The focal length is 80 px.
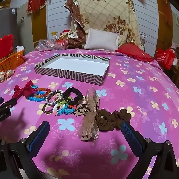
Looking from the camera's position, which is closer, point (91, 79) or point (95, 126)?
point (95, 126)

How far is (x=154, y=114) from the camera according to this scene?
0.19 meters

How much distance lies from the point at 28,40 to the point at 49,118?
178.9cm

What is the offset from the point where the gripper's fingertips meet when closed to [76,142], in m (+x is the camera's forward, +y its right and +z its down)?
(0.011, -0.018, 0.051)

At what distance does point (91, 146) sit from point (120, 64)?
46.6 cm

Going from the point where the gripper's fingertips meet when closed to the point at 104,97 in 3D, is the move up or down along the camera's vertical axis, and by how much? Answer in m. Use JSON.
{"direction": "up", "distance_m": 0.025}

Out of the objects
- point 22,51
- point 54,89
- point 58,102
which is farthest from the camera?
point 22,51

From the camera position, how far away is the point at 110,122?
0.535 feet

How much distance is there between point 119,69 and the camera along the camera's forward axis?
1.355 feet

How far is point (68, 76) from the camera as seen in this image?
12.04 inches

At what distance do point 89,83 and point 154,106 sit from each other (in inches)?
9.58

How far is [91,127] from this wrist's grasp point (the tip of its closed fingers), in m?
0.02

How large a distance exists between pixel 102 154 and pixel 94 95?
0.418 ft

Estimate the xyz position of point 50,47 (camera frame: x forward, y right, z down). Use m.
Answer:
(0.880, -0.460, -0.533)

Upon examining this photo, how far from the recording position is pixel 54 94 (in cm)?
24.2

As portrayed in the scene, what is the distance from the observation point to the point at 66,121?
173mm

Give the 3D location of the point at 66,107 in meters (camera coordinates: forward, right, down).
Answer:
(0.196, -0.055, 0.044)

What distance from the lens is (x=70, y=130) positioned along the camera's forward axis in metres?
0.16

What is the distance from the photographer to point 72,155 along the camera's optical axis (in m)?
0.11

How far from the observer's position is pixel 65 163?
0.10 m

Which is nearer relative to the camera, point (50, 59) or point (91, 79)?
point (91, 79)

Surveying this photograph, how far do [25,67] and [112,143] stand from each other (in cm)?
60.1

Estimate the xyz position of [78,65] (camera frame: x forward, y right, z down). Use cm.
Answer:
(41.7, -5.5, -12.3)

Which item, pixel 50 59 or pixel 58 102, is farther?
pixel 50 59

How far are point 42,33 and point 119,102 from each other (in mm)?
1573

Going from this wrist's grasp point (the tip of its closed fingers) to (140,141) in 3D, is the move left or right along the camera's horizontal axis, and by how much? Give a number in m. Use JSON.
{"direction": "right", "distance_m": 0.058}

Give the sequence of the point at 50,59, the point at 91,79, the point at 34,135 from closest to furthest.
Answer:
the point at 34,135 → the point at 91,79 → the point at 50,59
